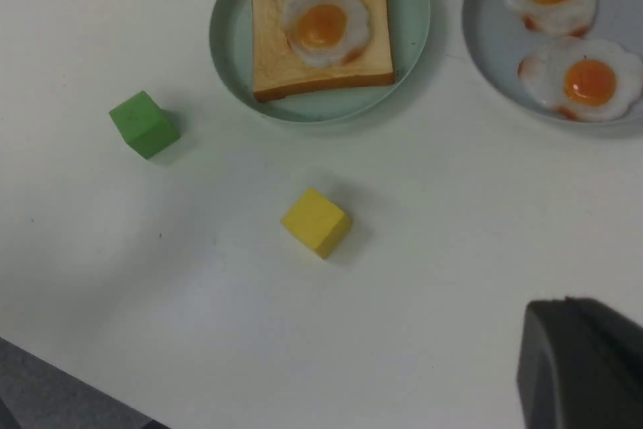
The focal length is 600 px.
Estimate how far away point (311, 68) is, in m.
0.490
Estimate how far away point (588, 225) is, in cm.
43.5
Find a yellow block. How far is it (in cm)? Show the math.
Location: (315, 220)
Endpoints: (294, 204), (339, 240)
Apparent span = √((339 - 294)² + (240 - 204)²) = 58 px
Real span ≈ 4.4 cm
Depth = focal length × real span / apparent span = 600 × 4.4 / 58 = 45.5 cm
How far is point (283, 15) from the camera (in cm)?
50.6
